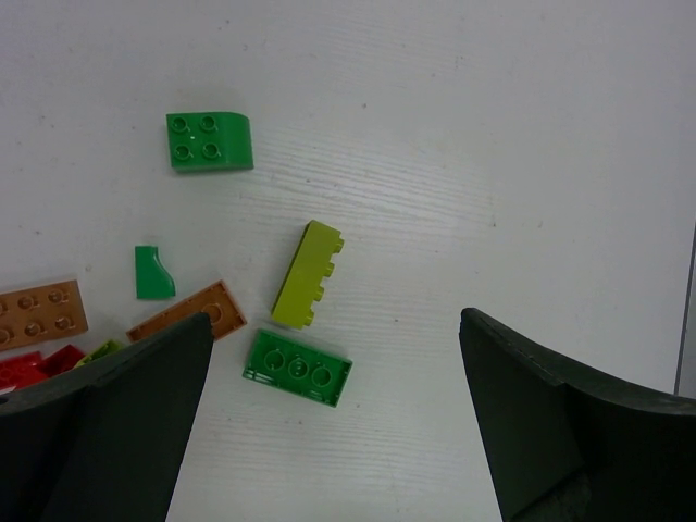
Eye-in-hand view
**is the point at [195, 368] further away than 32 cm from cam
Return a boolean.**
False

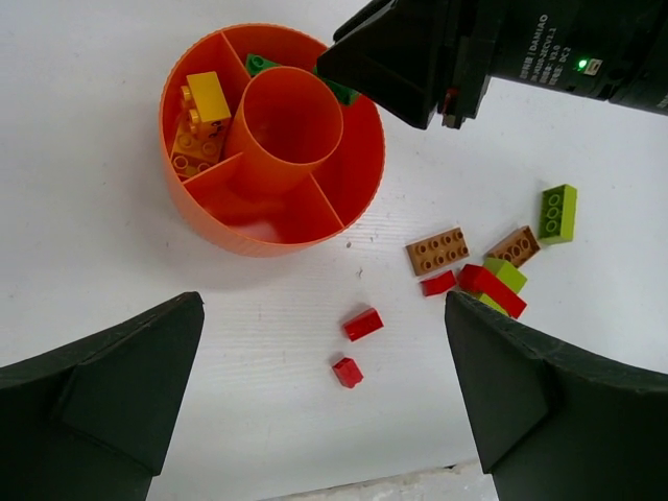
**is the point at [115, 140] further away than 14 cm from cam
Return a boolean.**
True

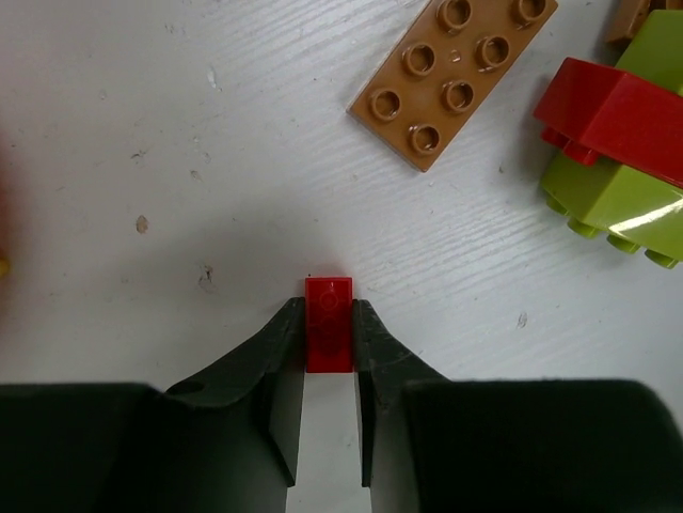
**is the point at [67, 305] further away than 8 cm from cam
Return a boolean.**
True

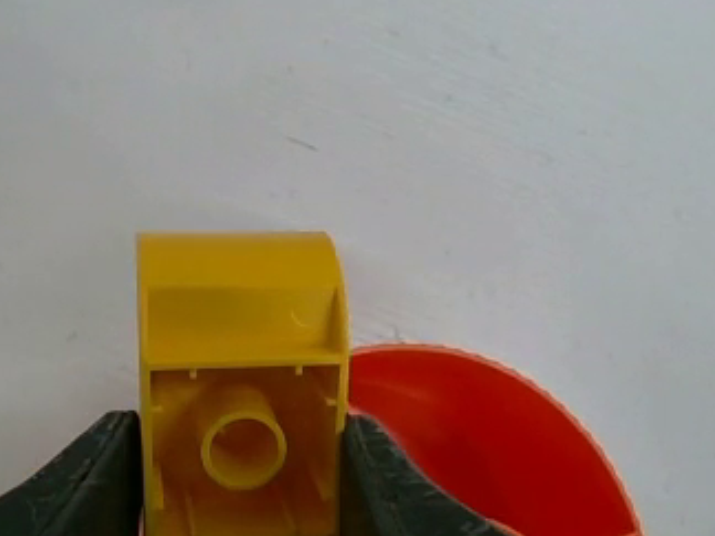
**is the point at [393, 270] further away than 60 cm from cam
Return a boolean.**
False

